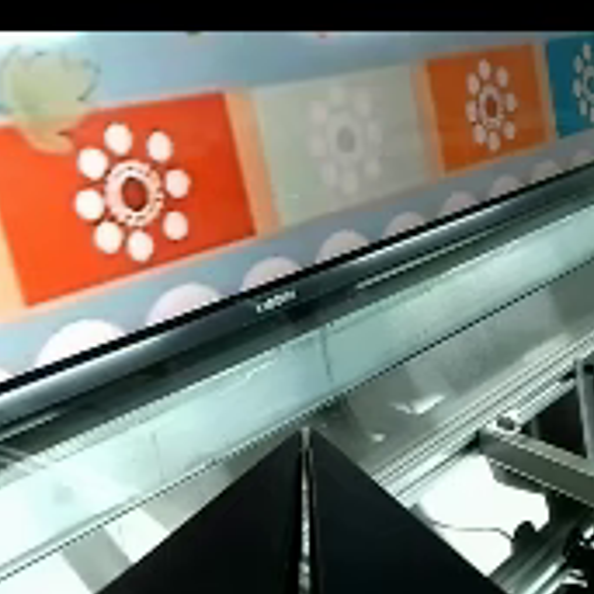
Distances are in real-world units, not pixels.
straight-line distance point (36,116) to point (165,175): 68 millimetres
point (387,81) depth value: 522 millimetres
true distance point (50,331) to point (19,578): 105 millimetres
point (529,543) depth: 593 millimetres
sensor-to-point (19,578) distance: 340 millimetres
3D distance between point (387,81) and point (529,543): 338 millimetres
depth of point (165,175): 411 millimetres
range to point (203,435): 402 millimetres
